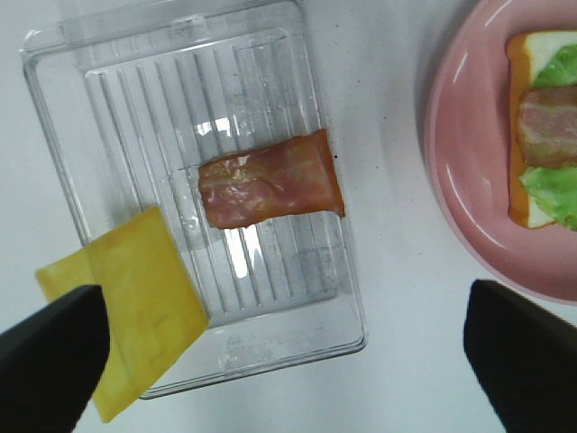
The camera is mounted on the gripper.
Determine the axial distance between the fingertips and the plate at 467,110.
Around 161 mm forward.
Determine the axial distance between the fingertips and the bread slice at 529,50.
Around 147 mm forward.
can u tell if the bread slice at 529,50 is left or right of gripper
Looks like right.
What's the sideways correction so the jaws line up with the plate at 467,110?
Just about 109 mm right.
